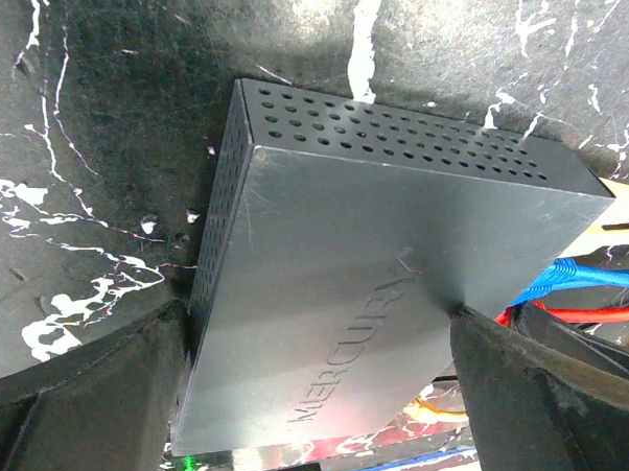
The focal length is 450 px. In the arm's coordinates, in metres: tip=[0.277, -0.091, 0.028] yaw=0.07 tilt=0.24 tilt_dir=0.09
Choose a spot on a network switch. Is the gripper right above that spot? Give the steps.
Network switch: pixel (363, 240)
Spot straight below the gripper: (320, 308)
Error right in the image ≈ 0.008 m
Error up in the image ≈ 0.045 m
Image right, in the arm's axes = (cos(yaw), sin(yaw)) = (cos(0.07), sin(0.07)) = (0.998, 0.070)
Image up, in the arm's axes = (-sin(yaw), cos(yaw)) = (-0.070, 0.998)
Move = error right · image right + error up · image up = 0.008 · (0.998, 0.070) + 0.045 · (-0.070, 0.998) = (0.005, 0.045) m
Target = tip + move = (0.277, -0.091) + (0.005, 0.045) = (0.282, -0.046) m
Length of the move = √(0.005² + 0.045²) = 0.045 m
Lined up (within 0.02 m)? 0.045 ≥ 0.02, so no
